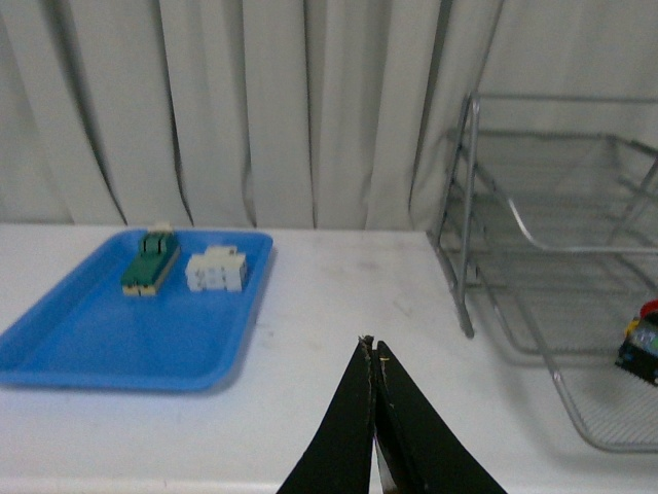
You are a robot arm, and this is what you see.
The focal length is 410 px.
Is the white block small enough across to fit a 10 cm opening? (Y/N) Answer: Y.
Between the whole blue tray at (x=93, y=340) and the white block at (x=216, y=271), how far is it (centimetres)? Answer: 17.2
